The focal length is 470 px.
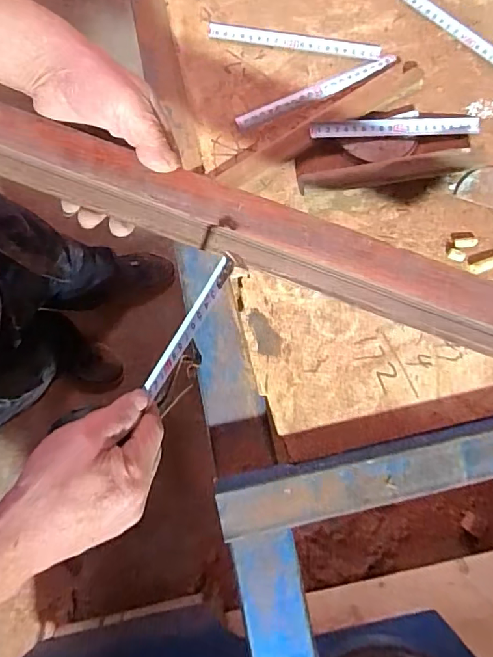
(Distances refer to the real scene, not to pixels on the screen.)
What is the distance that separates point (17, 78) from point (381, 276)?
0.30 meters

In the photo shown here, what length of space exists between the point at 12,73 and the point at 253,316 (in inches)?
12.09

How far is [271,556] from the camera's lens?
1.656ft

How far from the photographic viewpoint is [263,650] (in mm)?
501

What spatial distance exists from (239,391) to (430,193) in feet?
0.94

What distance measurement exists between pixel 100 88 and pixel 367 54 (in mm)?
355

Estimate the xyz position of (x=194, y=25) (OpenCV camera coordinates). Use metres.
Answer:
(-0.060, -0.354, 0.474)

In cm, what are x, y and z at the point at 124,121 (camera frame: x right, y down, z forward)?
(-8.4, -14.4, 29.3)

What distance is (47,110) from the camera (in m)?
0.31

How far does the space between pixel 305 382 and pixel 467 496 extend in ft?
3.39

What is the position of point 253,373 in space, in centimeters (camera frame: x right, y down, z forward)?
(0.3, 3.2, 48.9)

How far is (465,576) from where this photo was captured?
114.2 cm

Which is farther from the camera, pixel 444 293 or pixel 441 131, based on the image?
pixel 441 131

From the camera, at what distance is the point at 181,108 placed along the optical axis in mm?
481

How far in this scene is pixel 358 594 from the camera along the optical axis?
1150 millimetres

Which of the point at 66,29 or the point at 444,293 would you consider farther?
the point at 444,293

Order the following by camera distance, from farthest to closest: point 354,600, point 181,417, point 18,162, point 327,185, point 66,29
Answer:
point 181,417
point 354,600
point 327,185
point 18,162
point 66,29

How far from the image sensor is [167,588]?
4.160 feet

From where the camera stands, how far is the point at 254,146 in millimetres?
482

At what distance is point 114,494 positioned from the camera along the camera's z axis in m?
0.33

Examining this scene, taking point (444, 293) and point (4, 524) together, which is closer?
point (4, 524)

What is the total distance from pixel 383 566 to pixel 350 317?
3.214 feet

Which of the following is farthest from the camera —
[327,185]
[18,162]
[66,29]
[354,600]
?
[354,600]
